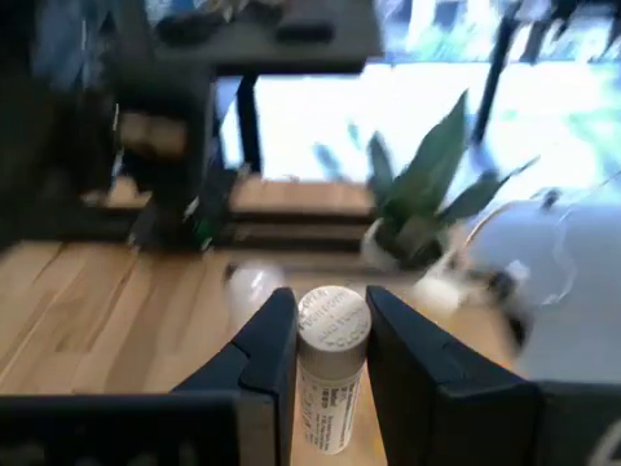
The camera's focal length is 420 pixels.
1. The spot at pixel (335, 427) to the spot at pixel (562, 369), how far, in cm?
158.5 centimeters
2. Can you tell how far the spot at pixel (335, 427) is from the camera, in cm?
11.3 centimeters
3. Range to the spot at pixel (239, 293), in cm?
25.4 centimeters
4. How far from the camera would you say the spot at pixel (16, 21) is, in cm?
15.0 centimeters
